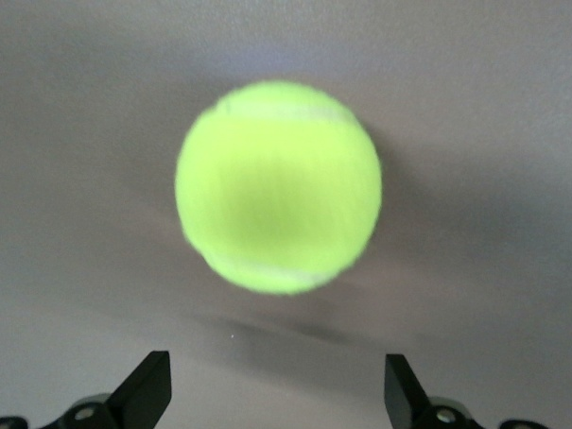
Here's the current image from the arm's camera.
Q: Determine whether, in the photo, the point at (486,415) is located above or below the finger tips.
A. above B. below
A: B
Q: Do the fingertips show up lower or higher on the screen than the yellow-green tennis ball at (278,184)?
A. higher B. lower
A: B
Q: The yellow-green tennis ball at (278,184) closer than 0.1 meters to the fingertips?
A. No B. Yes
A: B
